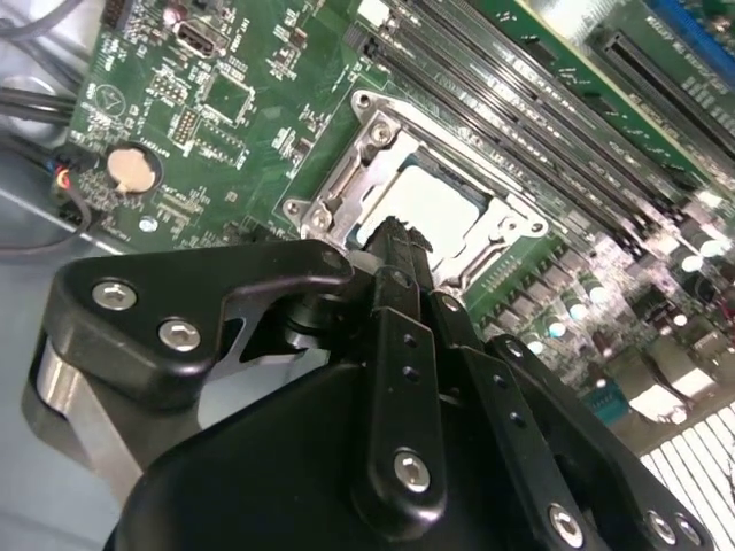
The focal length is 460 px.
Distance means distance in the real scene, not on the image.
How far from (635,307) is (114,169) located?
0.249m

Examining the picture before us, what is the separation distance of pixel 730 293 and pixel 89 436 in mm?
255

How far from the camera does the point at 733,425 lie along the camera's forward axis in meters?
0.202

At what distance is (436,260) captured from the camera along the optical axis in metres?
0.207

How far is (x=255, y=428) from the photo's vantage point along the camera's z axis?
2.59 inches

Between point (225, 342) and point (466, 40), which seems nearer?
point (225, 342)

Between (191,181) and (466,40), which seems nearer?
(466,40)

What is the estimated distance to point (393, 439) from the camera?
0.067 m

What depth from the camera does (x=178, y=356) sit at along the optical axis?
66 millimetres

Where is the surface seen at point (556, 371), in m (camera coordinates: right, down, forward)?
(0.105, 0.054, 0.249)

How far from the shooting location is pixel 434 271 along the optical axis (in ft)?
0.690

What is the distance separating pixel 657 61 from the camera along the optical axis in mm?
166

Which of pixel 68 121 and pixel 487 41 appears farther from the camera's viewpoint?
pixel 68 121

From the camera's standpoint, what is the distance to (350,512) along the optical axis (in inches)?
2.38

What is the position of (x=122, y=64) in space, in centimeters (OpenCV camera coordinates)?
(-9.4, -8.1, 17.5)

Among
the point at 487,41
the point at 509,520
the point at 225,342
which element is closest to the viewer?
the point at 509,520

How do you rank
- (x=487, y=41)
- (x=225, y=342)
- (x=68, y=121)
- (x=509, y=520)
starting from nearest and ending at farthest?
(x=509, y=520) < (x=225, y=342) < (x=487, y=41) < (x=68, y=121)

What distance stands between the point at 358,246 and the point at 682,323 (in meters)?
0.157

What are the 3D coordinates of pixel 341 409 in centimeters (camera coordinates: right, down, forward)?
(-0.4, 2.3, 7.7)

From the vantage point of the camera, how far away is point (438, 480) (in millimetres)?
64

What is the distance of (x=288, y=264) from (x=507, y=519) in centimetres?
6.3
